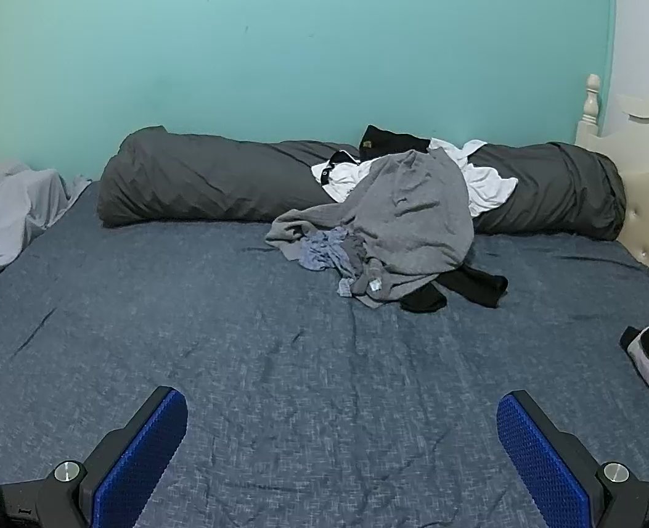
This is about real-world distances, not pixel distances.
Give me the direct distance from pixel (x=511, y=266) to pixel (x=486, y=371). Approximately 43.5 centimeters.
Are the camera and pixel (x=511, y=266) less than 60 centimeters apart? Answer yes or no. No.
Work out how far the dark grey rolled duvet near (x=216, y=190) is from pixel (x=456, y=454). It's about 91.0 centimeters.
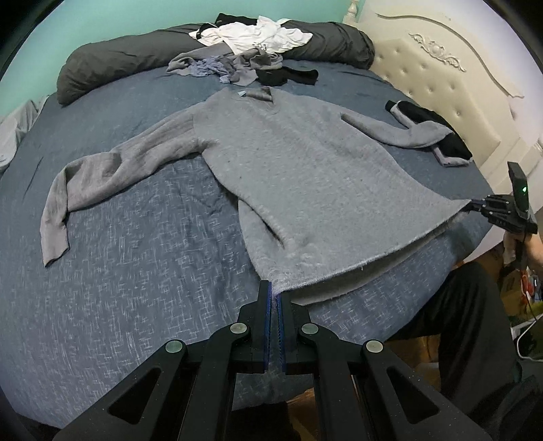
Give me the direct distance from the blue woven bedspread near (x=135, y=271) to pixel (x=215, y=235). Approximately 13.5 centimeters.
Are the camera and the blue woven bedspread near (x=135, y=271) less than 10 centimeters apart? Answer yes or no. No.
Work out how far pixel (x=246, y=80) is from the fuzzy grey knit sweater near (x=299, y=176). It's about 52.0 centimeters.
